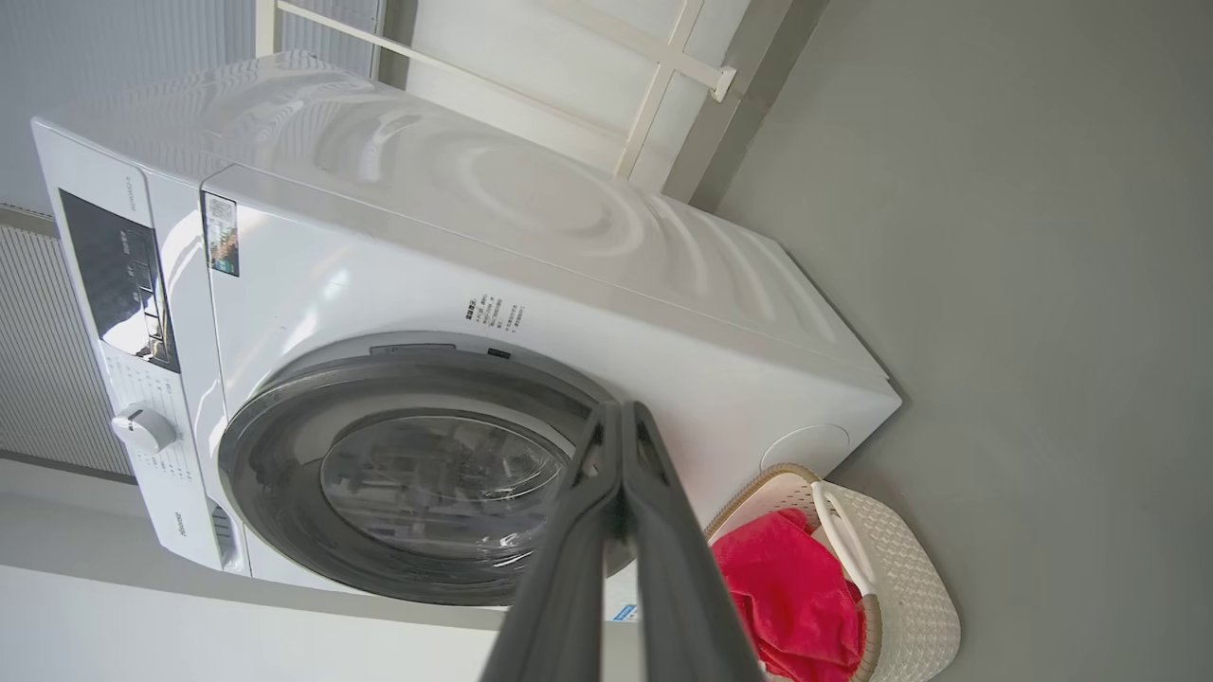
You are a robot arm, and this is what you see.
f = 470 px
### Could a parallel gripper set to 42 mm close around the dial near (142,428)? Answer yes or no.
No.

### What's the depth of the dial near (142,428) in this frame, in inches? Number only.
19

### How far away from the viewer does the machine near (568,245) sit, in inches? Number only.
20

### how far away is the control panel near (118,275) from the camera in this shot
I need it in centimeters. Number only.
39

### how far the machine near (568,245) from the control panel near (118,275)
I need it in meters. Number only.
0.41

